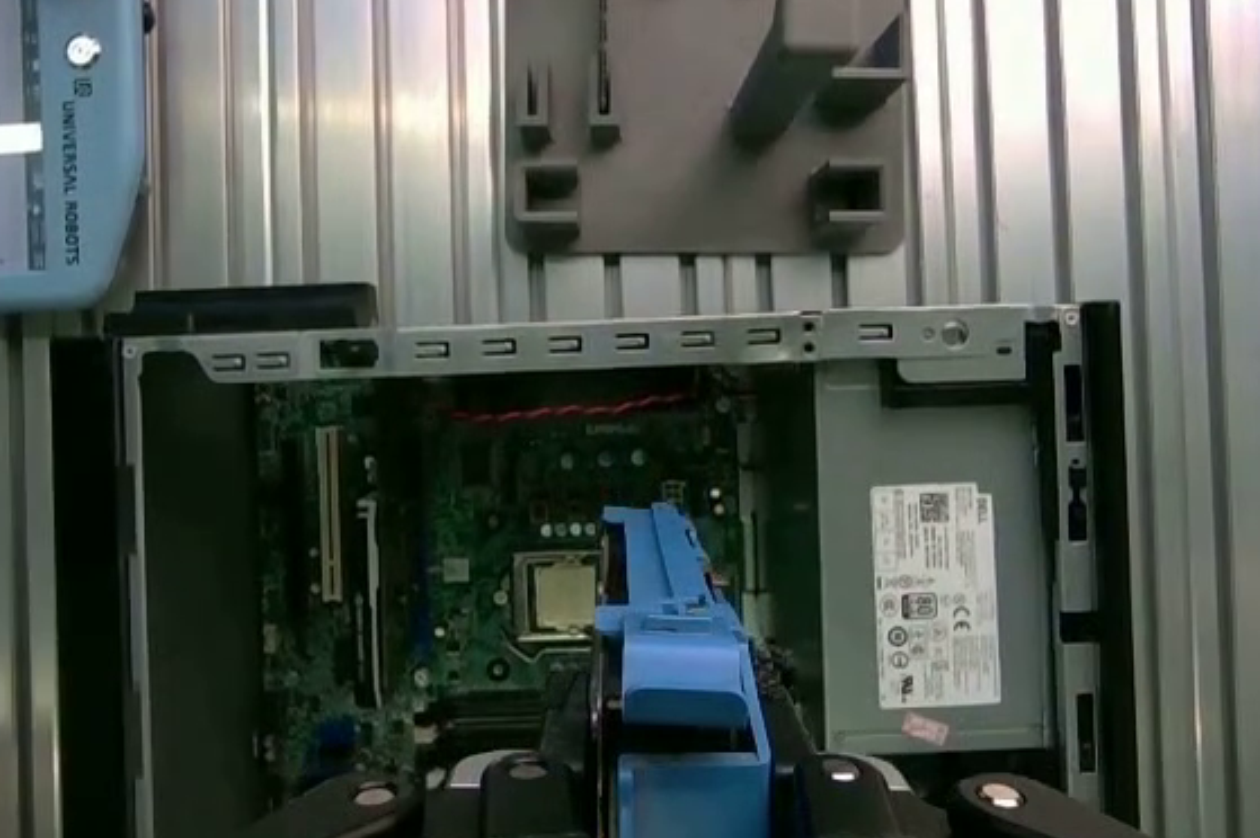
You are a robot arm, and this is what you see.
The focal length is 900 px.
(1) From which side should air be blown at the motherboard seen at [429, 514] to move it away from the photo's middle, right or left? Return JSON.
Solution: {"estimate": "right"}
(2) To push the motherboard seen at [429, 514] aside, should the gripper travel along the right or left part of the frame? Return JSON.
Solution: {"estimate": "left"}
